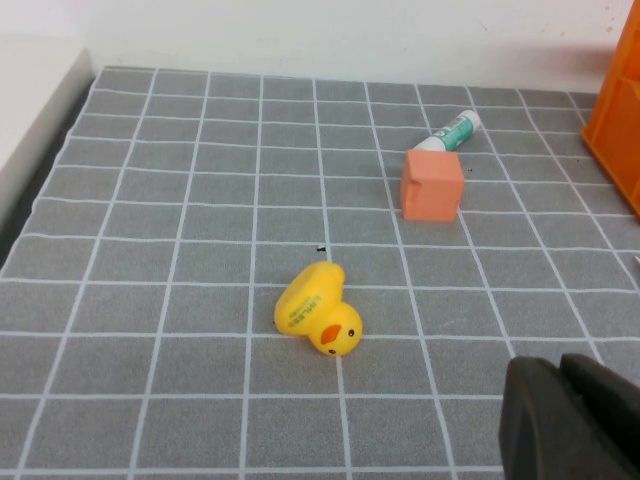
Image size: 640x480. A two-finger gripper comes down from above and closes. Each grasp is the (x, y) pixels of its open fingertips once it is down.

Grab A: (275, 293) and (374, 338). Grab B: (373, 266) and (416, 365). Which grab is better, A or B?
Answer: A

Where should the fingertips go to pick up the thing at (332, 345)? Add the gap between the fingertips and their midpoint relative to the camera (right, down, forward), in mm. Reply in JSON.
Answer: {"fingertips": [[294, 352], [347, 285]], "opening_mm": 61, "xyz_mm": [4, 40, 344]}

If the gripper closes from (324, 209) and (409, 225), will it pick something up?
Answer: No

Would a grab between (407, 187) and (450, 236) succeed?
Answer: No

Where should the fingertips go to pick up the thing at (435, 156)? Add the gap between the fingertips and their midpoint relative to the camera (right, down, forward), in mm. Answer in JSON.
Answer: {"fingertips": [[386, 192], [468, 196]], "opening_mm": 59, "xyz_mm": [81, -39, 440]}

